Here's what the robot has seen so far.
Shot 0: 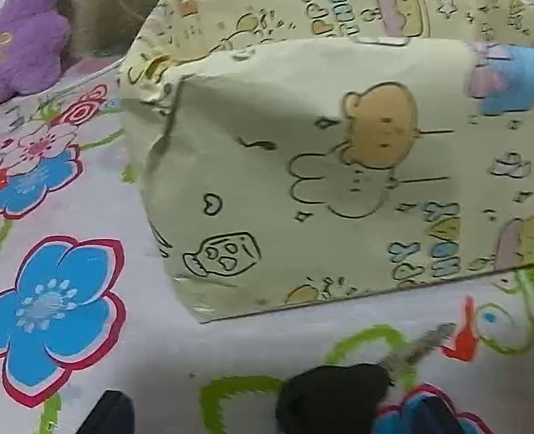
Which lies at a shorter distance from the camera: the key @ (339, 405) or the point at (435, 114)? The point at (435, 114), I think.
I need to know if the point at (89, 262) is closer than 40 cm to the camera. Yes
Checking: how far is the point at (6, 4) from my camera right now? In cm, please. Depth: 36 cm.
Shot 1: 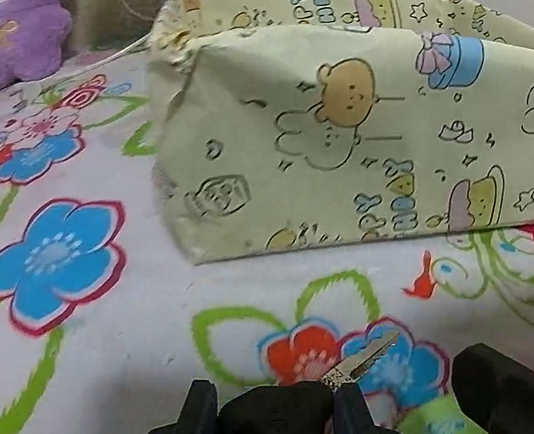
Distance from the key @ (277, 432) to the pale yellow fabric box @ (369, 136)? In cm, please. It comes to 10 cm.
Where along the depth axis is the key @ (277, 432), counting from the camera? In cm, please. That's 11 cm.
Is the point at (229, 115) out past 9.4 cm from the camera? Yes
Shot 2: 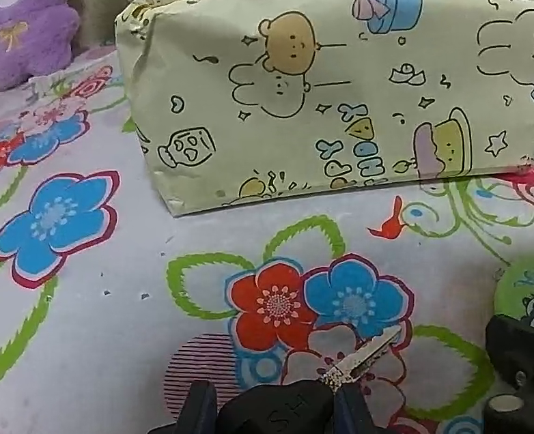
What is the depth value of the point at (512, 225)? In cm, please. Approximately 18 cm.
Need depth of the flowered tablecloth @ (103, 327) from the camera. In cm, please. The flowered tablecloth @ (103, 327) sits about 16 cm away.
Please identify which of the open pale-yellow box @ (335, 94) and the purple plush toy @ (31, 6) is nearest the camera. The open pale-yellow box, it seems.
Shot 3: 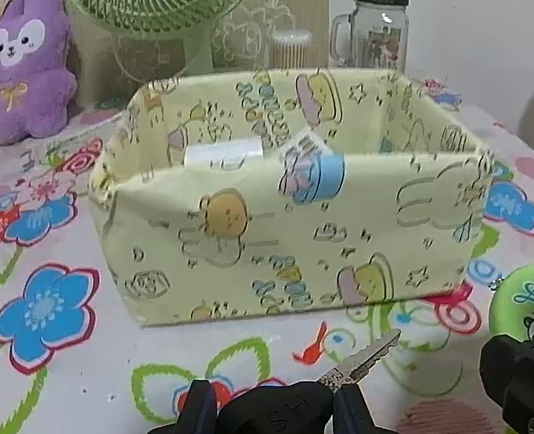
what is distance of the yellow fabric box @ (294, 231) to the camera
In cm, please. Somewhere near 20 cm.
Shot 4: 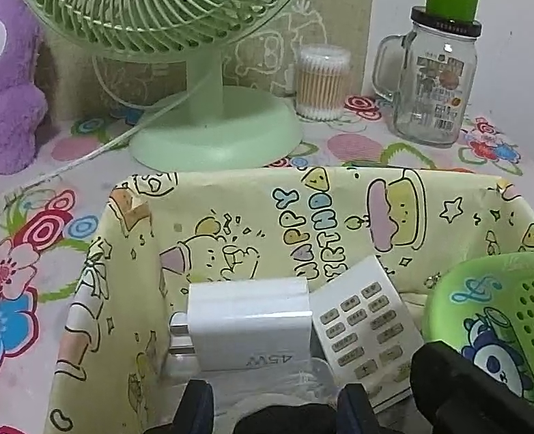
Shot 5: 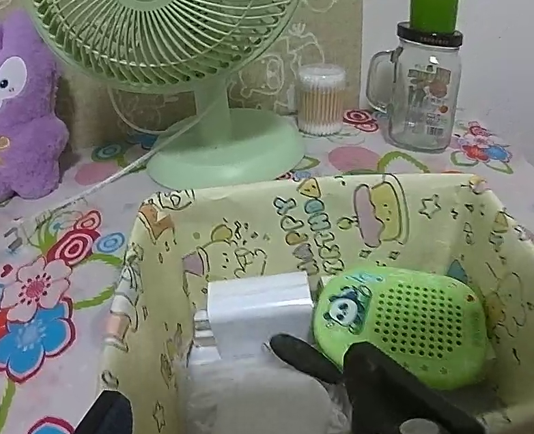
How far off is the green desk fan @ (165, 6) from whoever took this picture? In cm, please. Roughly 27 cm.
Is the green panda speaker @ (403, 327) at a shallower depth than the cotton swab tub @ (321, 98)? Yes
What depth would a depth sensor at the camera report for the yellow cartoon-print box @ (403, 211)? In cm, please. I'd say 24 cm.
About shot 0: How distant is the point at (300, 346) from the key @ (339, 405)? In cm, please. Roughly 3 cm.
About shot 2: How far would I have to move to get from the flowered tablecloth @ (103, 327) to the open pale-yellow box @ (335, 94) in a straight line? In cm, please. Roughly 13 cm in a straight line.
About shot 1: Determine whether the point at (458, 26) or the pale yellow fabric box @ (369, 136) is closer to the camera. I'd say the pale yellow fabric box @ (369, 136).
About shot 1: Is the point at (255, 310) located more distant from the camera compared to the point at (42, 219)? No
